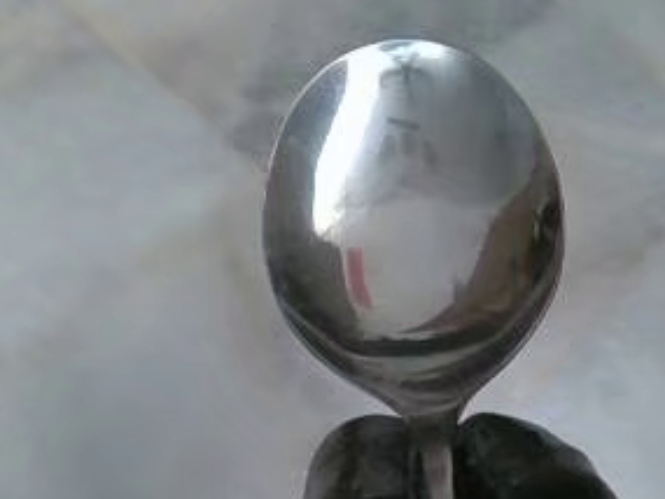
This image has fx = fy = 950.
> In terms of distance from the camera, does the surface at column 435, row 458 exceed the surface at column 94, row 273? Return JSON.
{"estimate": false}
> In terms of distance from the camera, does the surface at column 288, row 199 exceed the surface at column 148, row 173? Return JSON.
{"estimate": false}
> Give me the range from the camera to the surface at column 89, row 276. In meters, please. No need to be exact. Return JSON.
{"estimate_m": 0.70}
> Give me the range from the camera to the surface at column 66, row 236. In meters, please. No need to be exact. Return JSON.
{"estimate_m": 0.71}
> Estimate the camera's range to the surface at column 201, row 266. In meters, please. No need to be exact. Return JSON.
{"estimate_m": 0.70}
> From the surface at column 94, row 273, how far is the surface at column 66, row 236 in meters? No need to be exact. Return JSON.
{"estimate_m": 0.04}
